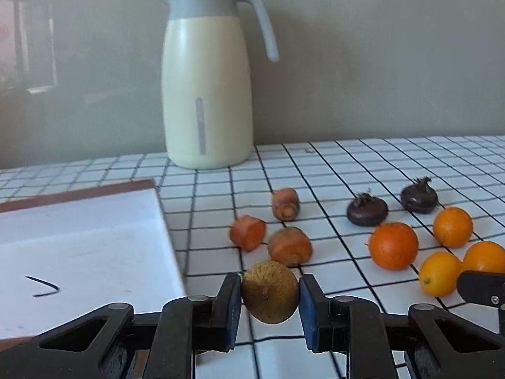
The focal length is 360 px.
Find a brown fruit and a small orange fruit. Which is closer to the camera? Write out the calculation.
Brown fruit: pixel (269, 284), depth ≈ 13.6 cm
Small orange fruit: pixel (393, 244), depth ≈ 27.5 cm
Compare the depths: 13.6 < 27.5
Closer: brown fruit
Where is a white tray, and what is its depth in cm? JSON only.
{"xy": [50, 233], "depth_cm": 33.1}
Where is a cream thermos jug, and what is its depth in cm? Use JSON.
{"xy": [207, 88], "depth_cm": 46.7}
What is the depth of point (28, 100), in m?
0.549
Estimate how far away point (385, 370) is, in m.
0.066
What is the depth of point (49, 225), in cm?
32.9
